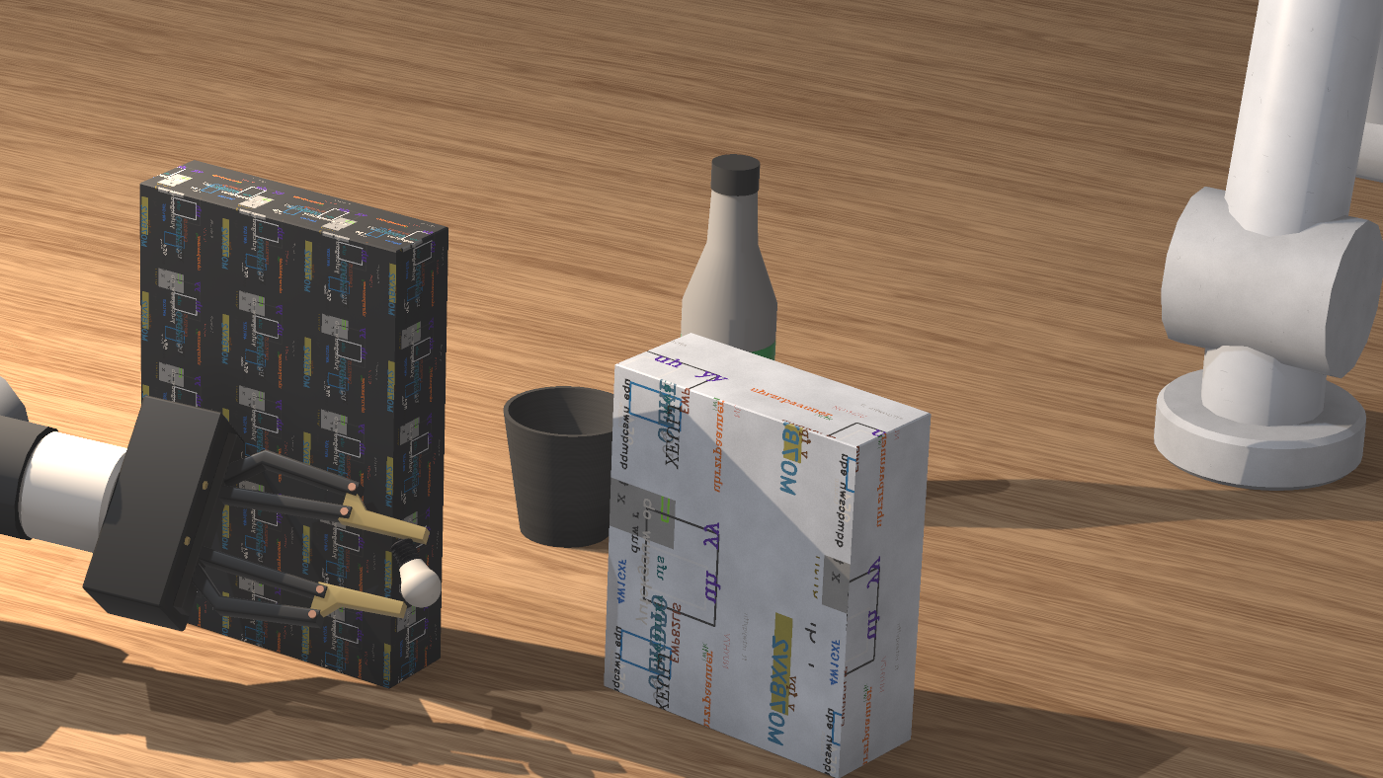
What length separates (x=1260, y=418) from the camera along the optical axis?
3.049 metres

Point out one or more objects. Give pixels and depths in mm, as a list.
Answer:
- bulb (415, 576): 2640 mm
- box (309, 386): 2681 mm

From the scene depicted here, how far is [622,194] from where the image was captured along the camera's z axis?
351.5 cm

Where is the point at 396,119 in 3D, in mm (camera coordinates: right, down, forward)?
(-231, -211, 3654)

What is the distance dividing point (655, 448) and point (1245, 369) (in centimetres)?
54.3

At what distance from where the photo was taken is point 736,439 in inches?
102.86

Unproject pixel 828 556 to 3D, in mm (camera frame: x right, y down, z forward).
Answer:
(76, 93, 2593)

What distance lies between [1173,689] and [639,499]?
0.345 m

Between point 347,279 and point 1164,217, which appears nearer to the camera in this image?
point 347,279

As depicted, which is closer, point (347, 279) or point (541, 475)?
point (347, 279)

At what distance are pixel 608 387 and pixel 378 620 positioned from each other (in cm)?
48.9

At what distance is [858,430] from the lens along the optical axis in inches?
101.51

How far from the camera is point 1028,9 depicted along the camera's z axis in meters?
3.981

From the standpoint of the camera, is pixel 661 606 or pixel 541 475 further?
pixel 541 475

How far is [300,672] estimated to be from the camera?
2.736m

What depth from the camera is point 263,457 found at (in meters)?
2.680

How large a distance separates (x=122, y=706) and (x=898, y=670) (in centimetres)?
44.7

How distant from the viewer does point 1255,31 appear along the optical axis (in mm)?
3028
